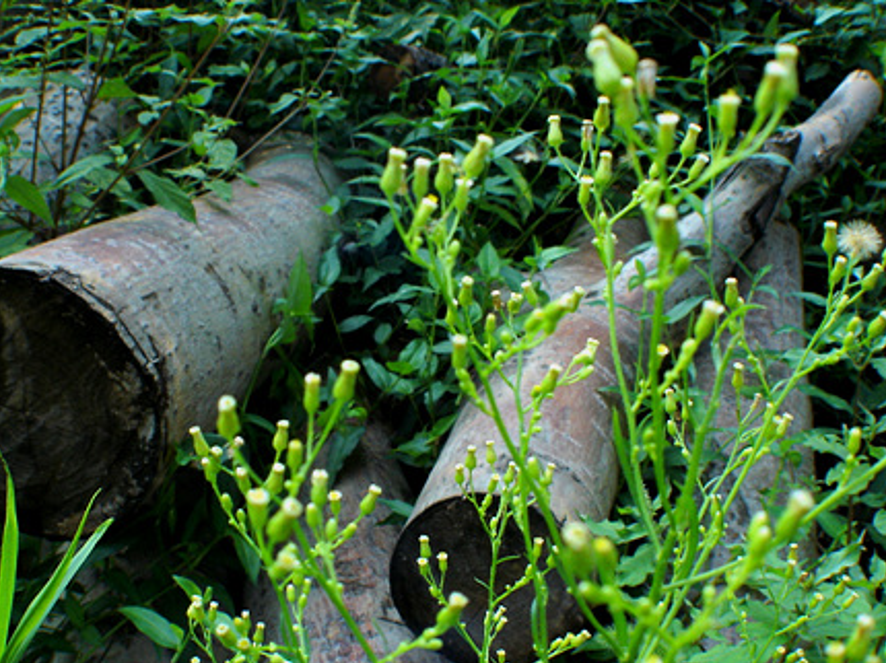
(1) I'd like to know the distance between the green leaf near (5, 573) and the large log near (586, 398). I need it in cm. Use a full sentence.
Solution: distance from the green leaf near (5, 573) to the large log near (586, 398) is roughly 59.8 centimeters
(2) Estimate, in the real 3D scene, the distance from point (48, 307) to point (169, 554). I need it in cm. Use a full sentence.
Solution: The distance from point (48, 307) to point (169, 554) is 29.3 centimeters.
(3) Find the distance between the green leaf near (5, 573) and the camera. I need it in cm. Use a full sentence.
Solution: The distance between the camera and the green leaf near (5, 573) comes out to 82.4 centimeters.
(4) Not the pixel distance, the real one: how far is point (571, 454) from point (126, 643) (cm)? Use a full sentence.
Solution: The 3D distance between point (571, 454) and point (126, 643) comes to 48.9 centimeters.
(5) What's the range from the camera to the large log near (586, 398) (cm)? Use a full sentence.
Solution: The large log near (586, 398) has a depth from the camera of 109.3 centimeters.
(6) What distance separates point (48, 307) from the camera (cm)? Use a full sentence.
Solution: Measured from the camera, point (48, 307) is 96.1 centimeters away.
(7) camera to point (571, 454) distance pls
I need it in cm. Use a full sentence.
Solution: Measured from the camera, point (571, 454) is 101.8 centimeters away.
